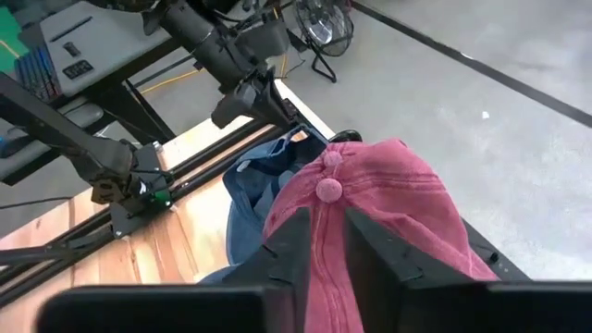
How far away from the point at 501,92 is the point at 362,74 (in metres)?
0.808

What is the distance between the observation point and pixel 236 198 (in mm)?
515

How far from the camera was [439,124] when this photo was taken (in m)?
1.593

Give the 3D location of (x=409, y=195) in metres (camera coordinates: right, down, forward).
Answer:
(0.076, 0.020, 0.210)

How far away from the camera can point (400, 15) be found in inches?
88.98

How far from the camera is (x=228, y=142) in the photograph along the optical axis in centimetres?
66.0

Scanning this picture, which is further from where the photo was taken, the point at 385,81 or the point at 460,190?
the point at 385,81

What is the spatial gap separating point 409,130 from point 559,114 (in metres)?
0.705

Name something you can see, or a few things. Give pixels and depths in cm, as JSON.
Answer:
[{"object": "red hat", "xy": [388, 203], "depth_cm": 21.2}]

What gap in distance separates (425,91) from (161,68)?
2278 millimetres

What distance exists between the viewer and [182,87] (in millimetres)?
2459

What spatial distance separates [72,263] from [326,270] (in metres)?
0.605

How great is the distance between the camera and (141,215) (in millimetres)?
592

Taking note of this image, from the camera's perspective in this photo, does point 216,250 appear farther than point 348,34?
No

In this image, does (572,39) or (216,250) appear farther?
(572,39)

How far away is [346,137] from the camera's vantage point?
563 mm

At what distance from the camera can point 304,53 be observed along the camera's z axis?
227.4 cm

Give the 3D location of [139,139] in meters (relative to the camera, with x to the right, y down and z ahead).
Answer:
(-0.490, -0.084, 0.896)
